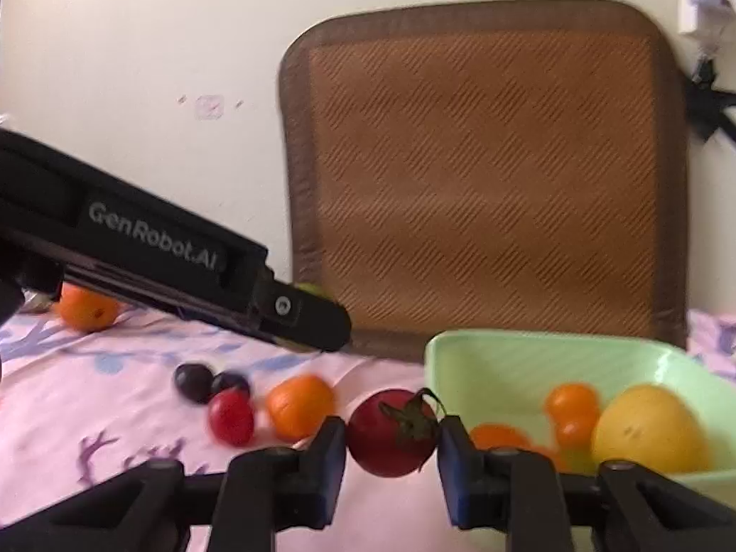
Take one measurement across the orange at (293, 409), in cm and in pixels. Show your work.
True span ≈ 3.9 cm
Opposite edges: (269, 417), (334, 396)
Span in pixels = sqrt((334 - 269)^2 + (417 - 396)^2) = 68 px
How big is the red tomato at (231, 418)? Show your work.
True span ≈ 3.2 cm
Opposite edges: (231, 388), (231, 445)
Span in pixels = 445 - 388 = 57 px
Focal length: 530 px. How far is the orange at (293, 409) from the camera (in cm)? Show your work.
Depth = focal length * true span / span in pixels = 530 * 3.9 / 68 = 30.4 cm
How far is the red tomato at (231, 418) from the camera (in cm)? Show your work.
Depth = focal length * true span / span in pixels = 530 * 3.2 / 57 = 29.8 cm
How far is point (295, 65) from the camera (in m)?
0.49
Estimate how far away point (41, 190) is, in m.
0.10
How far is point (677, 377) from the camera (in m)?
0.30
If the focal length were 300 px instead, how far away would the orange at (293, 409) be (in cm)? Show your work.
Depth = focal length * true span / span in pixels = 300 * 3.9 / 68 = 17.2 cm
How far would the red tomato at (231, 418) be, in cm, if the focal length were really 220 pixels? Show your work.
Depth = focal length * true span / span in pixels = 220 * 3.2 / 57 = 12.4 cm
